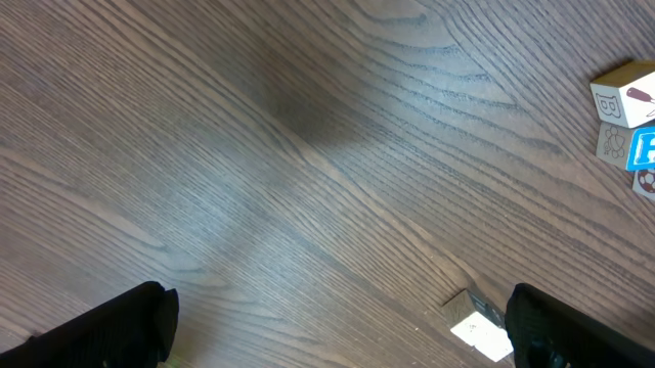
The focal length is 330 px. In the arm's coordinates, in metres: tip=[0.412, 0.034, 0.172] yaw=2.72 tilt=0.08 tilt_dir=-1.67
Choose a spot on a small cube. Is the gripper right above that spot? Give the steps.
Small cube: at (624, 88)
Where the gripper would land: (333, 143)
Gap right in the picture ≈ 0.182 m
Gap up in the picture ≈ 0.049 m
Picture right, in the arm's axes = (cos(yaw), sin(yaw)) = (cos(2.72), sin(2.72)) = (-0.912, 0.409)
Picture up, in the arm's axes = (-sin(yaw), cos(yaw)) = (-0.409, -0.912)
Move = gap right × picture right + gap up × picture up = 0.182 × (-0.912, 0.409) + 0.049 × (-0.409, -0.912) = (-0.186, 0.030) m
New position = tip + move = (0.412, 0.034) + (-0.186, 0.030) = (0.226, 0.064) m
Length of the move = √((-0.186)² + 0.030²) = 0.188 m
Lined up (within 0.02 m)? 0.188 ≥ 0.02, so no
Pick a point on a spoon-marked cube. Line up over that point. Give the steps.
Spoon-marked cube: at (626, 144)
Where the gripper would land: (333, 143)
Gap right in the picture ≈ 0.197 m
Gap up in the picture ≈ 0.012 m
Picture right, in the arm's axes = (cos(yaw), sin(yaw)) = (cos(2.72), sin(2.72)) = (-0.912, 0.409)
Picture up, in the arm's axes = (-sin(yaw), cos(yaw)) = (-0.409, -0.912)
Move = gap right × picture right + gap up × picture up = 0.197 × (-0.912, 0.409) + 0.012 × (-0.409, -0.912) = (-0.185, 0.070) m
New position = tip + move = (0.412, 0.034) + (-0.185, 0.070) = (0.227, 0.104) m
Length of the move = √((-0.185)² + 0.070²) = 0.198 m
Lined up already (within 0.02 m)? 0.198 ≥ 0.02, so no
